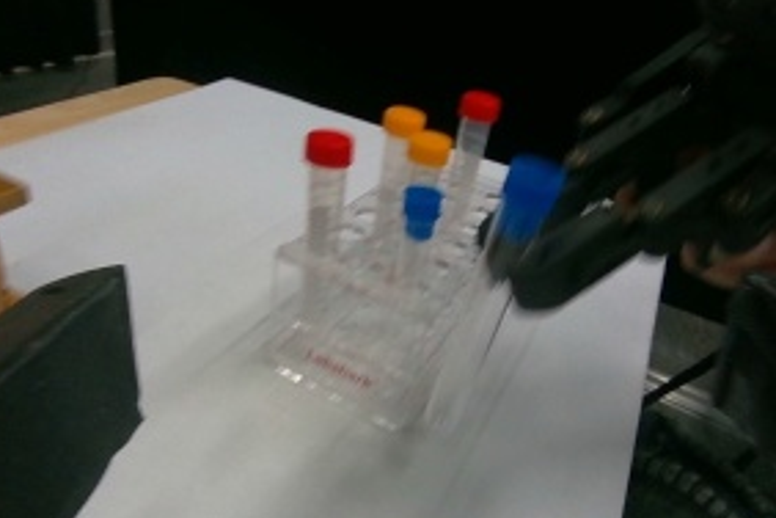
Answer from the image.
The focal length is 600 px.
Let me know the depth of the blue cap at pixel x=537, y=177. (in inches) 6.7 in, roughly.
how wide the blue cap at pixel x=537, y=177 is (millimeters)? 14 mm, roughly.
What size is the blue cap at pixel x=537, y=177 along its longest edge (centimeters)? It's about 2.6 cm long.
